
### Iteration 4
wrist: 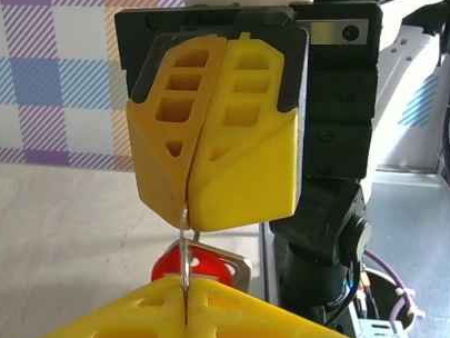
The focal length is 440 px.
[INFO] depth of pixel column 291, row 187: 12 cm.
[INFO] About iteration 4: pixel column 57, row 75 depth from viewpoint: 72 cm.

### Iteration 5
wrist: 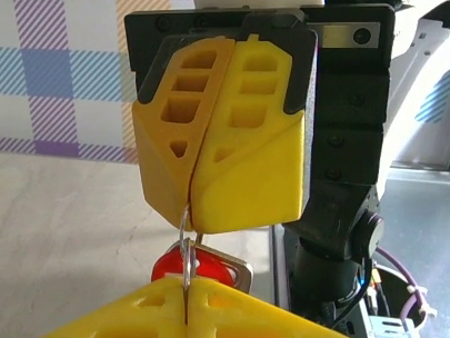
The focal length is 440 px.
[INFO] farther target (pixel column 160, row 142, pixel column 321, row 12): Pixel column 321, row 12.
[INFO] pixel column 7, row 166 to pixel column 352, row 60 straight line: 65 cm.
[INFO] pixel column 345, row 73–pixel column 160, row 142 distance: 8 cm.
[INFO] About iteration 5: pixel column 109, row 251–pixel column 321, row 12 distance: 43 cm.
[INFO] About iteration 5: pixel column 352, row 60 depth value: 16 cm.
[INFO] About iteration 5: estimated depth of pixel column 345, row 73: 16 cm.
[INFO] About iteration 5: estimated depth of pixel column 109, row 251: 52 cm.
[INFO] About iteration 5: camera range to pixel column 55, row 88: 74 cm.
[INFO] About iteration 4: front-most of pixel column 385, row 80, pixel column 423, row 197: Pixel column 385, row 80.
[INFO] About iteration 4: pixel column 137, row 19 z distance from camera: 16 cm.
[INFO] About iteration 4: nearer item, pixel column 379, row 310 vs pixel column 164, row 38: Pixel column 164, row 38.
